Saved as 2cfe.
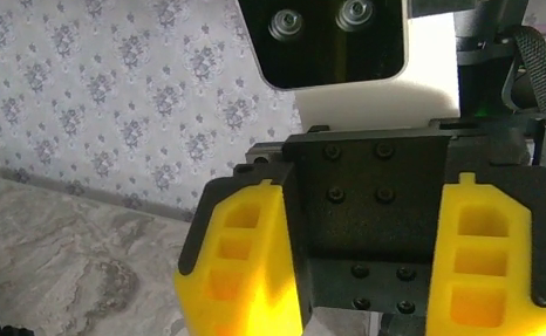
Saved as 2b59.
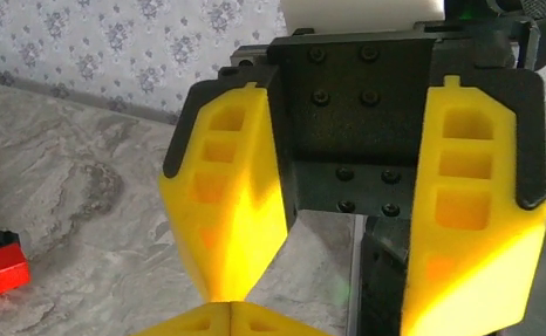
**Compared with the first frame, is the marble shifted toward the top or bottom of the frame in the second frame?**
top

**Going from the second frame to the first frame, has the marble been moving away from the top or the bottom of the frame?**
the top

